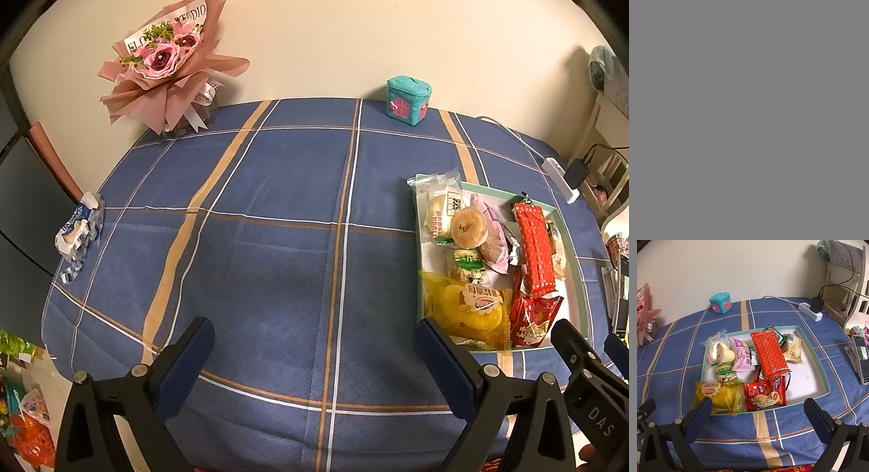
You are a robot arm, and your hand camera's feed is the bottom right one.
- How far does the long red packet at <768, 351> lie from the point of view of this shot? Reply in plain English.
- From the lens, the long red packet at <768, 351> is about 24.7 cm away.
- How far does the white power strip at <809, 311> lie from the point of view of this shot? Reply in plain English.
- From the lens, the white power strip at <809, 311> is about 40.7 cm away.
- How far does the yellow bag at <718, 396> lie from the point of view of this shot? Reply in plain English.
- From the lens, the yellow bag at <718, 396> is about 17.7 cm away.
